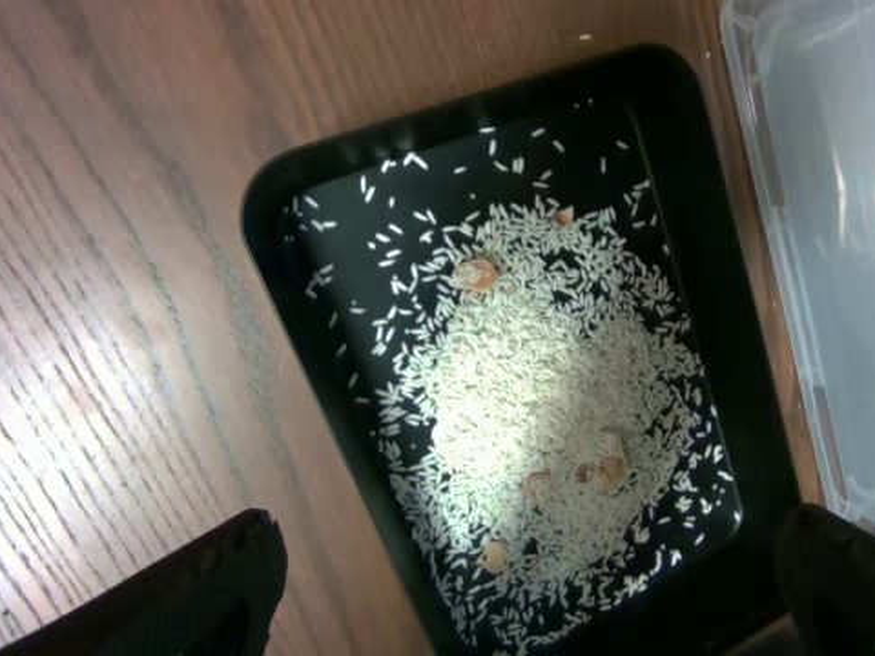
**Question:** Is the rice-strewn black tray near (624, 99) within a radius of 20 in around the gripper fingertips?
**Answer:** Yes.

